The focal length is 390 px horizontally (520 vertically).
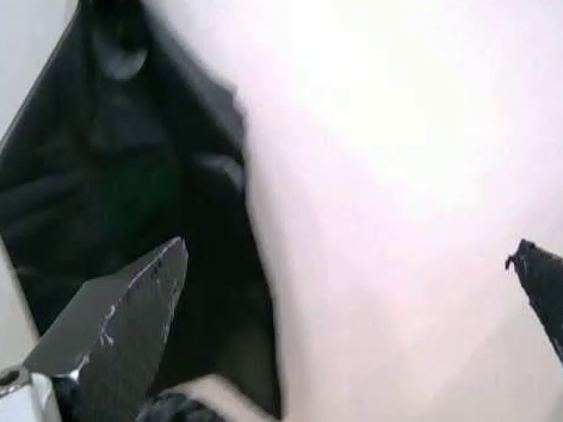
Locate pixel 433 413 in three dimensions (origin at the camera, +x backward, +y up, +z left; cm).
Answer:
(-48.3, -19.8, -19.9)

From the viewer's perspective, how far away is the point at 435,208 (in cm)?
42.7

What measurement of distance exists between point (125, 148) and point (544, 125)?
0.445m

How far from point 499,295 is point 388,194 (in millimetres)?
166

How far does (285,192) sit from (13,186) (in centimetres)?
27.1

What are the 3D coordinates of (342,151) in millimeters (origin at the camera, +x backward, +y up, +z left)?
(-424, 48, -67)

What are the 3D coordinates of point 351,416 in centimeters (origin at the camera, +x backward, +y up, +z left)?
(-49.5, -20.3, -9.2)

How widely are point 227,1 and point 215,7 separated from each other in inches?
0.51

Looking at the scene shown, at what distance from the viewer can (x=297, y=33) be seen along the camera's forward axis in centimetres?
40.3

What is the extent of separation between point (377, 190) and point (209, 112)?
7.52 inches

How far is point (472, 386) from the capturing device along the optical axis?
47.0cm

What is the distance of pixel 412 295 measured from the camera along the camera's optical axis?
451mm

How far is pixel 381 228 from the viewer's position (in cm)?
43.8

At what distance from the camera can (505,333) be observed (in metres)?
0.450

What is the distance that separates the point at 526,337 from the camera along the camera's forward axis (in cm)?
44.9

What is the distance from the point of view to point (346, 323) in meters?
0.468

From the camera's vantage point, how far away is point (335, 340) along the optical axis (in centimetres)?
47.4

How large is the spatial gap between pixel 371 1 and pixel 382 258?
0.677 feet
